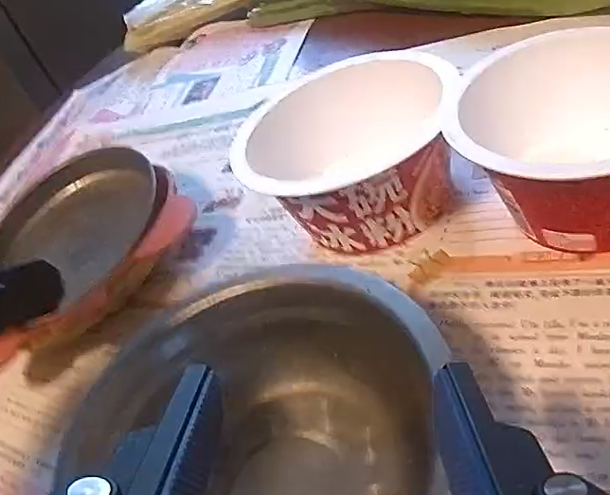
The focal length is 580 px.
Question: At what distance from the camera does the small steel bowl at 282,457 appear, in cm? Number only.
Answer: 20.6

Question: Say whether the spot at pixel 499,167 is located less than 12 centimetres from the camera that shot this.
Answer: no

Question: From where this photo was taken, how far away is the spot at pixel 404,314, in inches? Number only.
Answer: 6.9

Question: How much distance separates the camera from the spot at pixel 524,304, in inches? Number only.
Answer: 8.1

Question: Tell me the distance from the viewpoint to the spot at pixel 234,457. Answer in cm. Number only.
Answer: 21.3

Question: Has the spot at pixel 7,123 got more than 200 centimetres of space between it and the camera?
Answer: no

